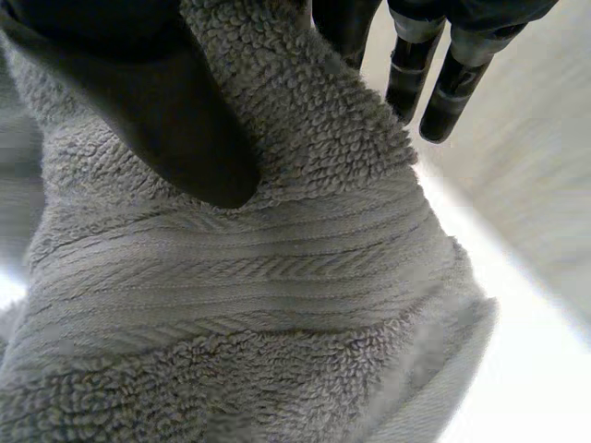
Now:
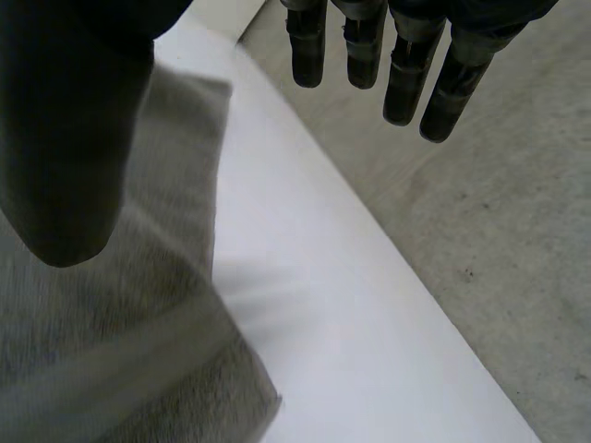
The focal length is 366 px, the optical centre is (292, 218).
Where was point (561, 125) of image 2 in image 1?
out of view
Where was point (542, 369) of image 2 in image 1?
out of view
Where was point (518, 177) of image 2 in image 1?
out of view
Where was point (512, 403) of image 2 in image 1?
out of view
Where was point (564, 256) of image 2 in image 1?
out of view
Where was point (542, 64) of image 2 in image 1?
out of view
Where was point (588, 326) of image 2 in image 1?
out of view
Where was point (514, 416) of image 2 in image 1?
out of view
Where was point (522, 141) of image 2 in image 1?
out of view
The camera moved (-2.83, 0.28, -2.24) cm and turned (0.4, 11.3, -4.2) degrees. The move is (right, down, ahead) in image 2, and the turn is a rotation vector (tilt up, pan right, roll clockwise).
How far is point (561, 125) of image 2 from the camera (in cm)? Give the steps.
Same point in image 1: out of view, so can't triangulate
Depth: about 55.2 cm
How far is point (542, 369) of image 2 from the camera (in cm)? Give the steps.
Same point in image 1: out of view, so can't triangulate
Depth: about 55.9 cm
